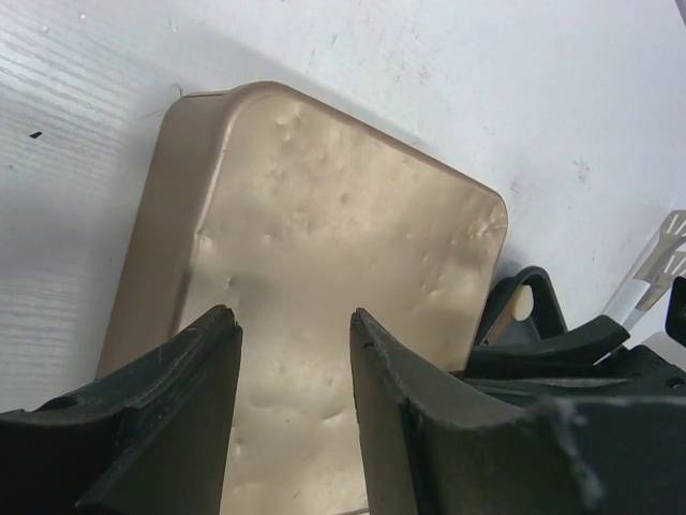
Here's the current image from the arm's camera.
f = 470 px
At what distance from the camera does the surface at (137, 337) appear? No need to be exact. 17 centimetres
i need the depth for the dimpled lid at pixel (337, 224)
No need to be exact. 19 centimetres
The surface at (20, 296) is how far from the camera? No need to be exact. 17 centimetres
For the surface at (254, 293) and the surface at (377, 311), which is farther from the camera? the surface at (377, 311)
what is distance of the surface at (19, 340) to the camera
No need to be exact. 18 centimetres
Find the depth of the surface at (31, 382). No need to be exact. 18 centimetres
